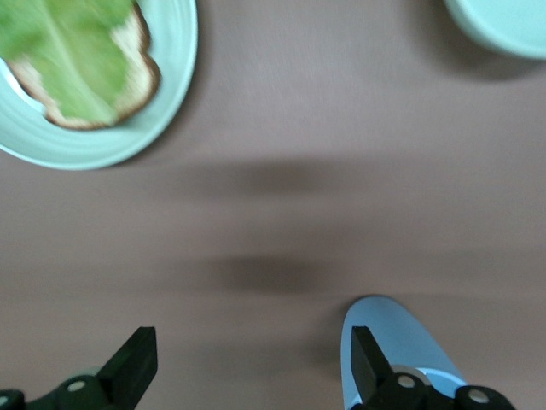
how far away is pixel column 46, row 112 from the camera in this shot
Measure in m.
About 0.237 meters from the camera.

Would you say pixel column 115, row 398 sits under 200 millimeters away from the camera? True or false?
true

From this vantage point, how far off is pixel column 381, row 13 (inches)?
Somewhere near 9.0 inches.

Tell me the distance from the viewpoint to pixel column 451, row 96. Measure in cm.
Roughly 24.0 centimeters from the viewpoint.

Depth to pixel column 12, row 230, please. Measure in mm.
286 millimeters from the camera.

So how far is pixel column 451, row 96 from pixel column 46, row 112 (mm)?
Straight line: 295 millimeters.

